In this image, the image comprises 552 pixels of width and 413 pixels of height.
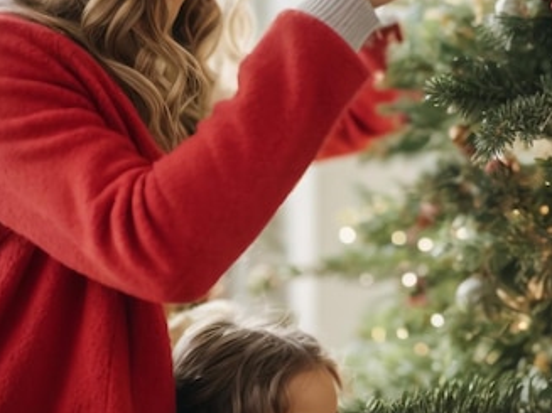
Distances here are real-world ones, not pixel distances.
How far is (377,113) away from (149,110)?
537 millimetres

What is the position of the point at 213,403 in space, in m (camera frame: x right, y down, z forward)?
(-0.08, 0.24, 1.28)

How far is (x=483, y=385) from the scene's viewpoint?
112 cm

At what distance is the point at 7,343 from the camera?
109cm

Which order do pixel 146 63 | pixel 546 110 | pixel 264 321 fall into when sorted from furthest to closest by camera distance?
pixel 264 321, pixel 146 63, pixel 546 110

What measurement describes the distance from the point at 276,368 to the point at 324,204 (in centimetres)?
129

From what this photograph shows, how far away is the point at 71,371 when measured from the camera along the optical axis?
1089 millimetres

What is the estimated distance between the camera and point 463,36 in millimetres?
1501

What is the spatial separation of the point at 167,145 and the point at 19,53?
0.79 feet

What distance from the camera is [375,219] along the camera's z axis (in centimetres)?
195

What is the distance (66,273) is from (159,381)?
155mm

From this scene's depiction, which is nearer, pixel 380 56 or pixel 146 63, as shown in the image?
pixel 146 63

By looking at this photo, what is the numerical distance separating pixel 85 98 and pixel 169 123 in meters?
0.19

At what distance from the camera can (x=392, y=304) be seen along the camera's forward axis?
2274 mm

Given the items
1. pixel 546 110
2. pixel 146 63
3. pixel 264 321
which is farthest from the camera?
pixel 264 321

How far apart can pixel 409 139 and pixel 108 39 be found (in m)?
0.79

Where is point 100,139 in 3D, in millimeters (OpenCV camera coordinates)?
(-168, -65, 1001)

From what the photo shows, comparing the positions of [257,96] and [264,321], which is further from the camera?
[264,321]

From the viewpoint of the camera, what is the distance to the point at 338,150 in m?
1.58

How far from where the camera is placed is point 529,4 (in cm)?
116

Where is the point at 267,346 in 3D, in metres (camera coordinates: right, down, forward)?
(-0.01, 0.18, 1.31)

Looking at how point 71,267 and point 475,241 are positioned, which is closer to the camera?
point 71,267

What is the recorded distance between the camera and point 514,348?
1.41m
